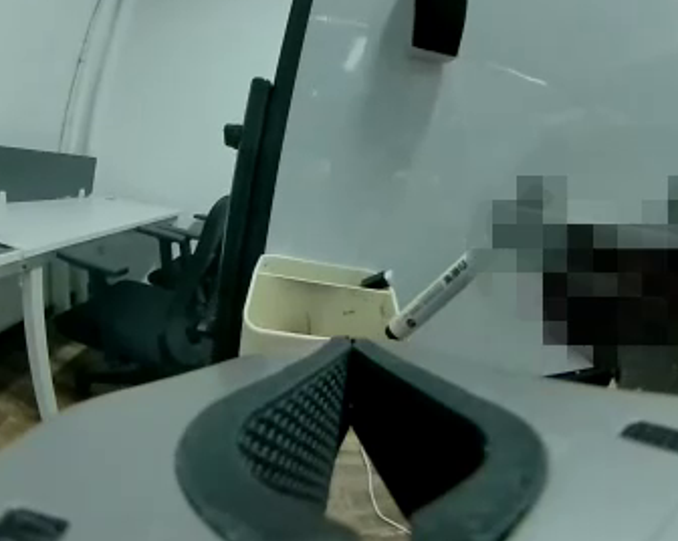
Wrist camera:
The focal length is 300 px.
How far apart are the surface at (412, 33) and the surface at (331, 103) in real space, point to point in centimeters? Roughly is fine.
Approximately 11 cm.
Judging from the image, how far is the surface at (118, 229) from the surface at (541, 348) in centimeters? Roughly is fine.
It comes to 145 cm.
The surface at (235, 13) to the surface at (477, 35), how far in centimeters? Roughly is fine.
My estimate is 193 cm.
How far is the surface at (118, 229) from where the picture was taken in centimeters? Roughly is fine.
About 114 cm.
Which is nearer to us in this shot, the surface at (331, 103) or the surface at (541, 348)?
The surface at (331, 103) is nearer the lens.
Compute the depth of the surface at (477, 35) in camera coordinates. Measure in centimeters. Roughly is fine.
About 25 cm from the camera.
